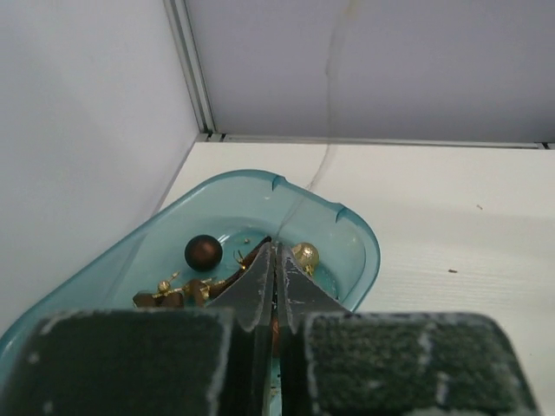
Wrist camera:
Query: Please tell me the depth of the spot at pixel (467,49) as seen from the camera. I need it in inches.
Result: 21.7
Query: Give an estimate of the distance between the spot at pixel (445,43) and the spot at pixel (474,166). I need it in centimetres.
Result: 20.8
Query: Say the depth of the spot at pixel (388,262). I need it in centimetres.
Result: 43.9
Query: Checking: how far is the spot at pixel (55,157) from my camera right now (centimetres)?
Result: 35.4
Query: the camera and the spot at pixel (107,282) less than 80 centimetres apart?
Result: yep
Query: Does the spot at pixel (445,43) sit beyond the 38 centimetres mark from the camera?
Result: yep
